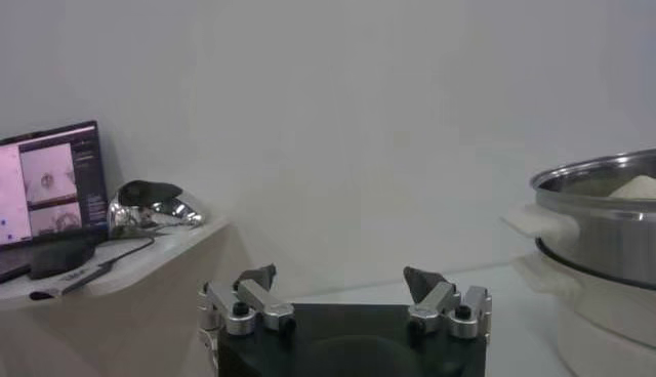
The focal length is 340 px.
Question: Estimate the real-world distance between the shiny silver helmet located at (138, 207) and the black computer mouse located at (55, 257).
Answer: 18.9 cm

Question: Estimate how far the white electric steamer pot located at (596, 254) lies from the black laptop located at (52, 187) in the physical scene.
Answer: Straight line: 98.5 cm.

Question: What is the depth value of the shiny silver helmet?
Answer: Roughly 68.6 cm.

